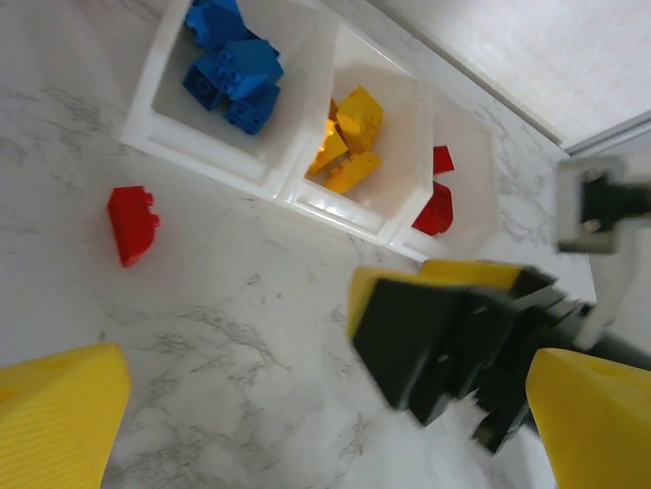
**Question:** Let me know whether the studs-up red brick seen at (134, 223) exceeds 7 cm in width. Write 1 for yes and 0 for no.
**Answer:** 0

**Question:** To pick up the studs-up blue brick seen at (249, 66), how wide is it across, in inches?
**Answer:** approx. 1.9 in

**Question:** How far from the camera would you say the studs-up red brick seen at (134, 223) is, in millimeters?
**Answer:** approx. 258 mm

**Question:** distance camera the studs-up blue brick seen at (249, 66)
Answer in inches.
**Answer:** approx. 12.0 in

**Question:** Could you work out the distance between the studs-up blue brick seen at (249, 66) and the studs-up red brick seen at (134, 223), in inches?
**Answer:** approx. 5.8 in

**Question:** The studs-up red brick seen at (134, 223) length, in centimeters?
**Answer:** approx. 4.5 cm

